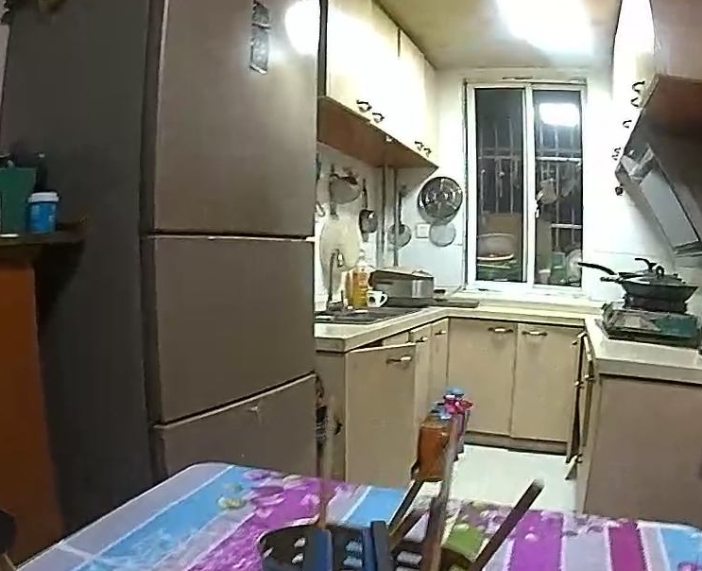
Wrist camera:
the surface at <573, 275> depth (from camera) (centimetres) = 354.6
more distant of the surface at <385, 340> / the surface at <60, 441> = surface at <385, 340>
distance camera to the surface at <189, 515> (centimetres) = 68.9
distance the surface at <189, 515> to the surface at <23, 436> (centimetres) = 51.2
